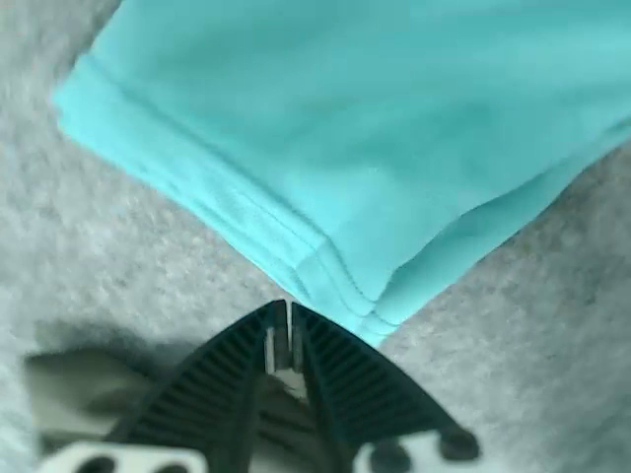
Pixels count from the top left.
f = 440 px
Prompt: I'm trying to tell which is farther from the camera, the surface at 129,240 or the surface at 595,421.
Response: The surface at 595,421

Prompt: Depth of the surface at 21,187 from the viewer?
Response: 6.7 in

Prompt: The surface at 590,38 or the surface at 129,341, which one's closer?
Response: The surface at 590,38

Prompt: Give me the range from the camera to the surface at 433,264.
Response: 7.1 in

